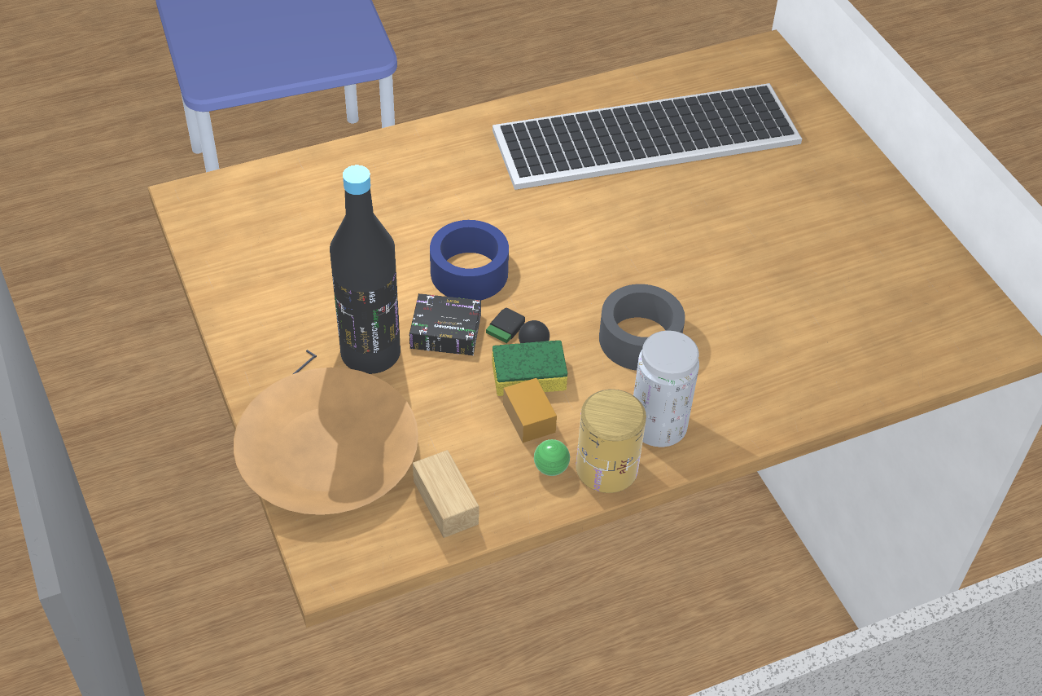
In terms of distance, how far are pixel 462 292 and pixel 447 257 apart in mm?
79

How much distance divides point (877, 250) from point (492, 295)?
0.54 metres

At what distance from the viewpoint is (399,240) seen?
1923 millimetres

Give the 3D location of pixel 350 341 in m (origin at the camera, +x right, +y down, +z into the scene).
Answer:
(-0.209, -0.007, 1.730)

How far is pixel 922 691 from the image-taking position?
1.39 m

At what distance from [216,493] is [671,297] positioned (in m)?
1.27

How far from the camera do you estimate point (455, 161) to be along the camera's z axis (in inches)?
79.89

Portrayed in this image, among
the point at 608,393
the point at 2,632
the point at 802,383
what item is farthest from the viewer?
the point at 2,632

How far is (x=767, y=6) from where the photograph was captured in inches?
150.47

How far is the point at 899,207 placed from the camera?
1993 millimetres

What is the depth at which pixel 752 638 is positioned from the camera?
2.57 metres

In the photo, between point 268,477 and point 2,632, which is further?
point 2,632

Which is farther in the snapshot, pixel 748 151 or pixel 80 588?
pixel 748 151

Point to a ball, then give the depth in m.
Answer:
(533,332), 1.772 m

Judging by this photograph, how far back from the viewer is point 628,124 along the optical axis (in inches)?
81.39

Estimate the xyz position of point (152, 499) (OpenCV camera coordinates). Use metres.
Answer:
(-0.711, 0.293, 2.728)

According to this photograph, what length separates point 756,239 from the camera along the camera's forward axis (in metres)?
1.94

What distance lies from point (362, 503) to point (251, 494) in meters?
1.19
